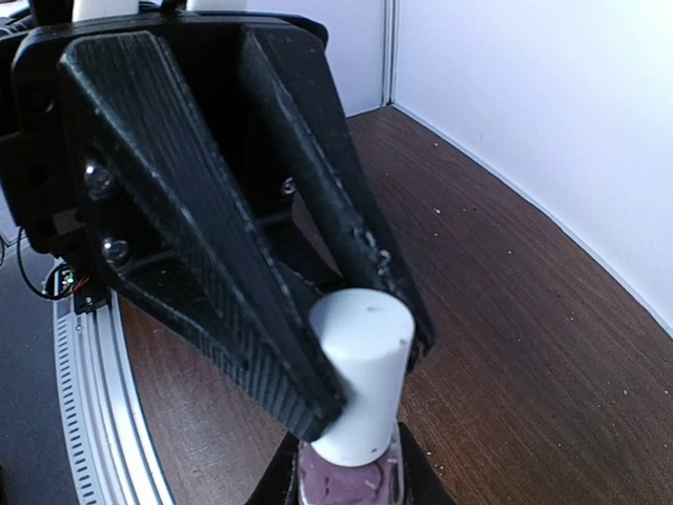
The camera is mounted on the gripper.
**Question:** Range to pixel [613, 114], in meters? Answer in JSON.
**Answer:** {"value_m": 0.407}

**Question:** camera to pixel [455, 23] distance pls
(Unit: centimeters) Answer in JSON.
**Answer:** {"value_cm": 58.9}

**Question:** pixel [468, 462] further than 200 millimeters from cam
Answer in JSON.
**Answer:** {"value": true}

